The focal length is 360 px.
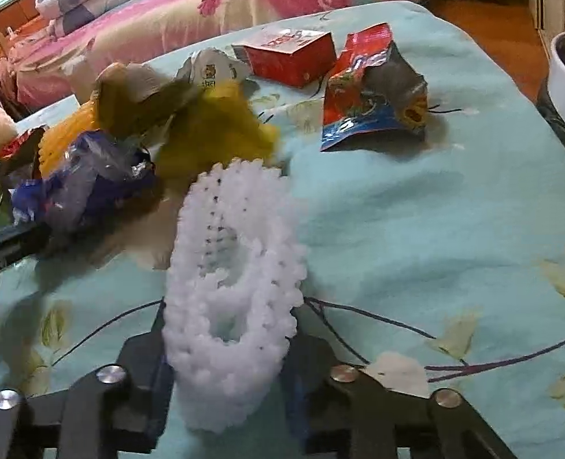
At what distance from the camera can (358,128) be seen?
0.184m

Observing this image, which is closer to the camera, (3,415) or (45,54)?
(3,415)

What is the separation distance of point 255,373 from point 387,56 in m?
0.169

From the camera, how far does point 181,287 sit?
0.097m

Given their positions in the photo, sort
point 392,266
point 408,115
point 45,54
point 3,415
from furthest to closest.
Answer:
point 45,54, point 408,115, point 392,266, point 3,415

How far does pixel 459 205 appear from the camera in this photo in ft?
0.468

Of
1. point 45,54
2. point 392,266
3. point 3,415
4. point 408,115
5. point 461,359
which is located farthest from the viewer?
point 45,54

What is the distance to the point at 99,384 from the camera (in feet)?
0.224

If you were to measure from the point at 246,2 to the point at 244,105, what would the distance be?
55.7 centimetres

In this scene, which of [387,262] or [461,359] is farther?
[387,262]

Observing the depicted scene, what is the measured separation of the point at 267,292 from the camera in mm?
91

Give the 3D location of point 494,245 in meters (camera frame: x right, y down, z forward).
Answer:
(0.085, 0.007, 0.125)

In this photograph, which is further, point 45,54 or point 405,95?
point 45,54

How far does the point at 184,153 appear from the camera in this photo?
194 millimetres

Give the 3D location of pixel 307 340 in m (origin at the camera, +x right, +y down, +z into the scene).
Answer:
(0.007, 0.031, 0.096)

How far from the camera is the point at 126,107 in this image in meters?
0.180

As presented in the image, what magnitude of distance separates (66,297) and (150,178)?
85 mm

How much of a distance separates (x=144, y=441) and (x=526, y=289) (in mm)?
130

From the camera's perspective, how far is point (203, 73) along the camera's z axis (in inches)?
9.74

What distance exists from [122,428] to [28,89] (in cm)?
179.3

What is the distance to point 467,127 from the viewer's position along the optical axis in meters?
0.175

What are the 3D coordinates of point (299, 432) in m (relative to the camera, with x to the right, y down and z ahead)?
(0.006, 0.046, 0.072)

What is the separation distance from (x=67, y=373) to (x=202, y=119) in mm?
149
